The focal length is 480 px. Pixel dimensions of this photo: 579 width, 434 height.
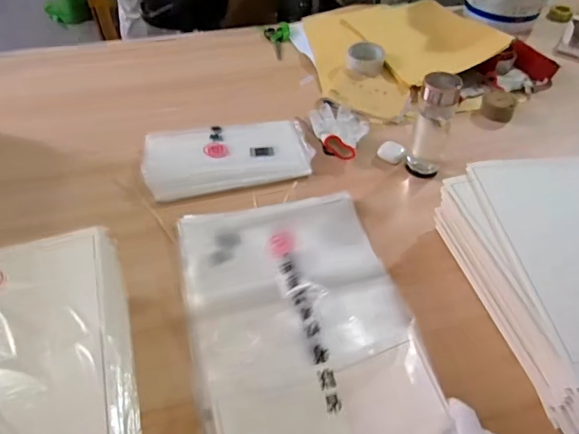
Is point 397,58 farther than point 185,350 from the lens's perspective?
Yes

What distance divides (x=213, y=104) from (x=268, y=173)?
0.386 metres

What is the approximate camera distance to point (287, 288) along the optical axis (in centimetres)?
66.5

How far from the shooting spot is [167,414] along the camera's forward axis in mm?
593

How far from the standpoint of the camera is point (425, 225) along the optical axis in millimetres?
819

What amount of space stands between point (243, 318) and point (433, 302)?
0.957 ft

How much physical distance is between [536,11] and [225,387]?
1.305m

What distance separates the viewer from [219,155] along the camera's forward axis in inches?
36.18

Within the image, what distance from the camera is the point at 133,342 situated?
658 mm

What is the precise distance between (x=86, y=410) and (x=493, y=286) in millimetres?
519

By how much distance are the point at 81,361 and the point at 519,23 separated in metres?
1.374

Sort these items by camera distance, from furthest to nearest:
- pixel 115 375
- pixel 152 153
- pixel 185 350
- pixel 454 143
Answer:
pixel 454 143 > pixel 152 153 > pixel 185 350 > pixel 115 375

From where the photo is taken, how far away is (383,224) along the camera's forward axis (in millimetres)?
805

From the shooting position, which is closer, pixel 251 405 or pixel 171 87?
pixel 251 405

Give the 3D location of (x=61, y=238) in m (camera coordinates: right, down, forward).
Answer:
(-0.278, 0.027, 0.596)

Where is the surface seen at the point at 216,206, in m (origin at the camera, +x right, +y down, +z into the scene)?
(-0.129, -0.018, 0.849)

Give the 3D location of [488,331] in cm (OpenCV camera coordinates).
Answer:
(28.3, 16.3, 66.4)

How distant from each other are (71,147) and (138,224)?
0.390 metres

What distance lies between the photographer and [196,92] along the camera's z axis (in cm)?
120.6

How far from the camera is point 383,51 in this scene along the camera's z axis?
113.3cm

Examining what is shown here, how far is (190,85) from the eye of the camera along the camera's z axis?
120.8cm

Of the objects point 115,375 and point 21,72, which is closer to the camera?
point 115,375

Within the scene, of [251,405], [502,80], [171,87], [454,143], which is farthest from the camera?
[171,87]
